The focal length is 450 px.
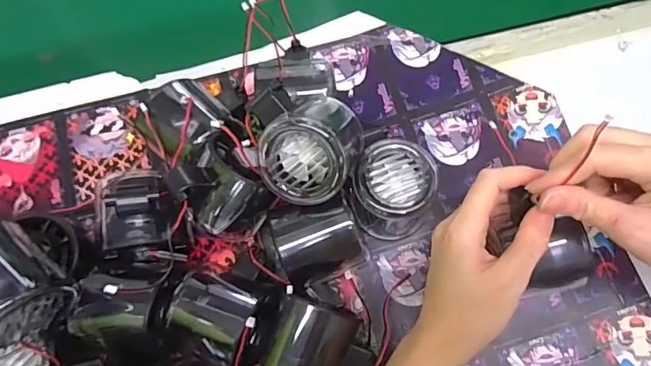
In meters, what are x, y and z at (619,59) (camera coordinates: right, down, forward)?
(0.249, -0.105, 0.348)

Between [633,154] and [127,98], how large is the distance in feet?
1.224

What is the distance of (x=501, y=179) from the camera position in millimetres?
255

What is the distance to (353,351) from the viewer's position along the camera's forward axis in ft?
0.945

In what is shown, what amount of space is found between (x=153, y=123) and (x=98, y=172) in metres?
0.085

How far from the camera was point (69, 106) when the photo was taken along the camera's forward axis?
406 millimetres

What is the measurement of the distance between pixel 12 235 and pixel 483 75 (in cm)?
33.4

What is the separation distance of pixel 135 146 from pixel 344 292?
0.203m

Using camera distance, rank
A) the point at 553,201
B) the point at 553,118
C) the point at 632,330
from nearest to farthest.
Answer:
the point at 553,201
the point at 632,330
the point at 553,118

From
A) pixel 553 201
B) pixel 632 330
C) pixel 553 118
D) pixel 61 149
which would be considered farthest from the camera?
pixel 61 149

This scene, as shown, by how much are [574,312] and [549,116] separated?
150mm

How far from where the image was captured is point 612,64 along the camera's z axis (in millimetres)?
350

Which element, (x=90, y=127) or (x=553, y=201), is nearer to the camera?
(x=553, y=201)

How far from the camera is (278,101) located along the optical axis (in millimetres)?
289

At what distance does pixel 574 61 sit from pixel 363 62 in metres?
0.182

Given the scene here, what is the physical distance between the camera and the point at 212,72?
40.6 cm

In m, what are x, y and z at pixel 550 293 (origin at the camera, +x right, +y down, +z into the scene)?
(0.161, 0.079, 0.302)

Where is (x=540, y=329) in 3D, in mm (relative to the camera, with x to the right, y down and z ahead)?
(151, 103, 298)

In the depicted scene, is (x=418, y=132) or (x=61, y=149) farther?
(x=61, y=149)

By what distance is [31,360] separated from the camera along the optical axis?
0.301 metres

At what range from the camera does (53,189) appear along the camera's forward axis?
1.265ft

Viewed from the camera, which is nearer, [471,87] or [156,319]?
[156,319]

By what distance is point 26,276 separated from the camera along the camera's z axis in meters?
0.273
